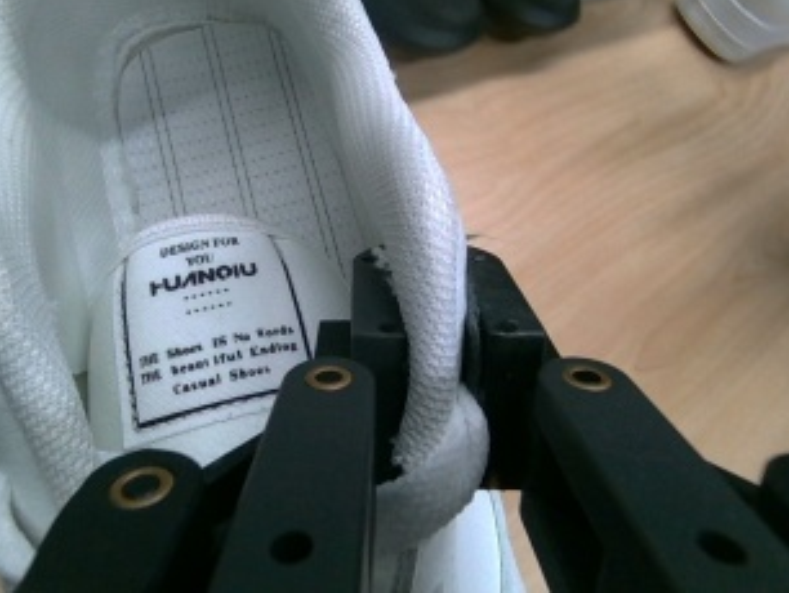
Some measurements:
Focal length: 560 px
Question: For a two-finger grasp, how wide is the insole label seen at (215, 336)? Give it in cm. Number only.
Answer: 3.5

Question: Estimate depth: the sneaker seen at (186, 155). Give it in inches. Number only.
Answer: 6.0

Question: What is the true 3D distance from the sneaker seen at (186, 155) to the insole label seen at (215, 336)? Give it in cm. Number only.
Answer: 6.4

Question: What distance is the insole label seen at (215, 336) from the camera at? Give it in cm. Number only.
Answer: 11.1

